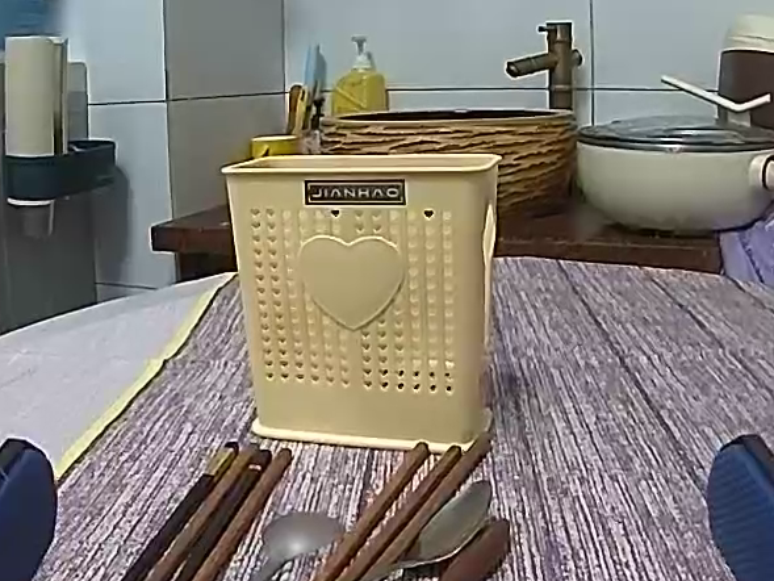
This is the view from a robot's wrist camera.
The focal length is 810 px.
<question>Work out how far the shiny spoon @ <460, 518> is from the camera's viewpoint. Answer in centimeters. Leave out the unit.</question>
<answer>35.4</answer>
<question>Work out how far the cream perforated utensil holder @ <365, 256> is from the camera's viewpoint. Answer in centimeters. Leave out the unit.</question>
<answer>41.7</answer>
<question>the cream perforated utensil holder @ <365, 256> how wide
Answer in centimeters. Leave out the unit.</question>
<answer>13.6</answer>
